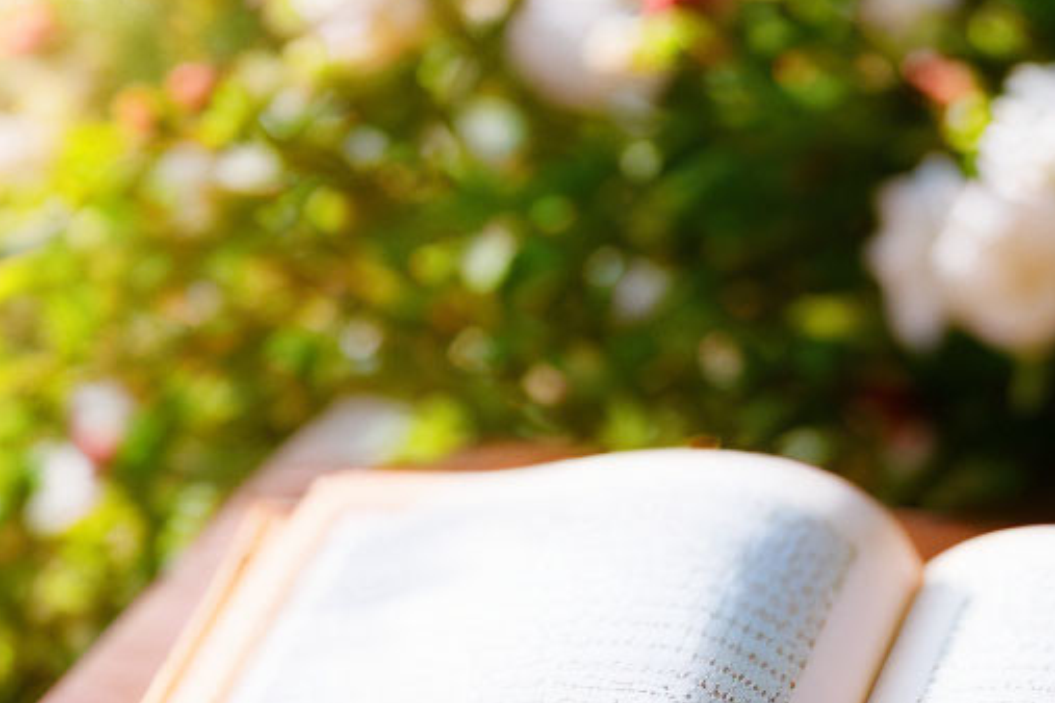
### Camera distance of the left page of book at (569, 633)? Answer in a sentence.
Looking through the camera, the left page of book at (569, 633) is about 49.2 cm away.

